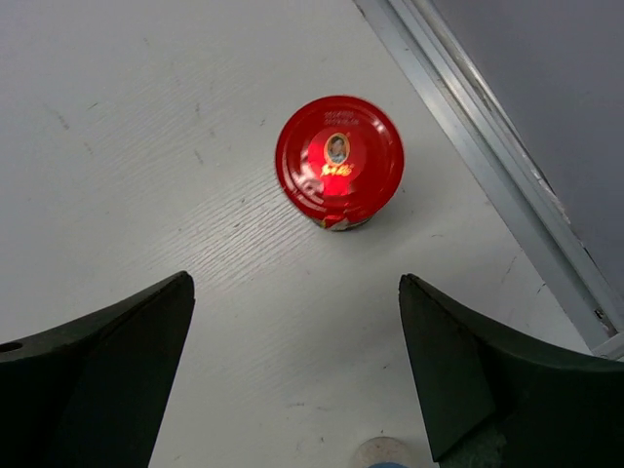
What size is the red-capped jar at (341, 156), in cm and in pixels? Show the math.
Real size ≈ 6.4 cm
Endpoints: (294, 204), (384, 114)
Size in pixels = √((384 − 294)² + (204 − 114)²) = 127 px
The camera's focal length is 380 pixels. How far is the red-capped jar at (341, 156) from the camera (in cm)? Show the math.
Depth = focal length × real size ÷ size in pixels = 380 × 6.4 ÷ 127 = 19.1 cm
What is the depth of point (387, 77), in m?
0.32
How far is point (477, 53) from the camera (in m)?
0.32
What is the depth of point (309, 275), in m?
0.33
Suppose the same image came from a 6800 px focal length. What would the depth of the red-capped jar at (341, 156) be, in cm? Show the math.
Depth = focal length × real size ÷ size in pixels = 6800 × 6.4 ÷ 127 = 342.7 cm
